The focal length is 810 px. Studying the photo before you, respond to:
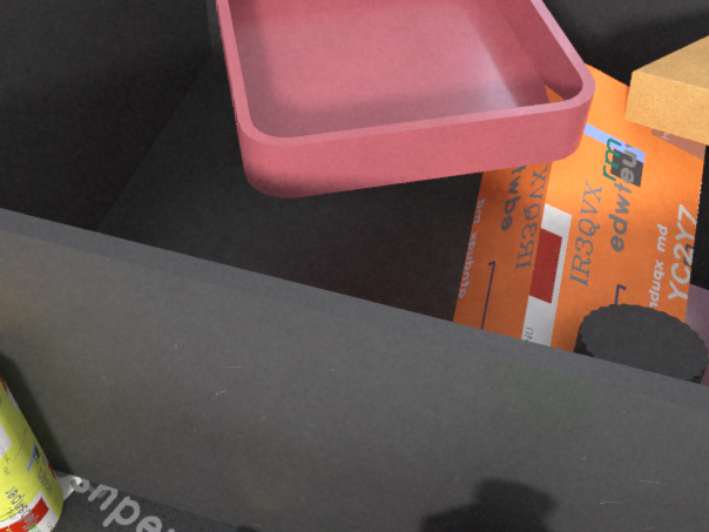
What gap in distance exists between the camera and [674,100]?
0.420 meters

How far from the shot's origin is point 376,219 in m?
0.595

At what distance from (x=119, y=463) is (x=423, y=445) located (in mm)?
189

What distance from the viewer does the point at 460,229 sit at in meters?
0.592

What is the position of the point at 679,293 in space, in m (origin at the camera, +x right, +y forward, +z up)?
(0.173, 0.442, -0.014)

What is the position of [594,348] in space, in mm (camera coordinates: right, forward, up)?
(109, 374, -37)

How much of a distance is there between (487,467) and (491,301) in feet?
0.402

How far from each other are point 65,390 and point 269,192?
0.134 metres

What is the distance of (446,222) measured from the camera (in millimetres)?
596

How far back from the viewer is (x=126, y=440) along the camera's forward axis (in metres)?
0.402

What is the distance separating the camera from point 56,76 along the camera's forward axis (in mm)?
480

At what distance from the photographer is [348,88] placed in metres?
0.445

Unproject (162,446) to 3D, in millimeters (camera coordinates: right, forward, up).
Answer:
(-94, 394, -88)

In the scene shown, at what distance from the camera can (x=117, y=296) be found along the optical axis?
0.986 feet

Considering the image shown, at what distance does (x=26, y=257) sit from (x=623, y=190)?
0.984 ft

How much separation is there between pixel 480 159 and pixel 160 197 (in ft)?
0.944

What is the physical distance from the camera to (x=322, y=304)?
27.4 centimetres
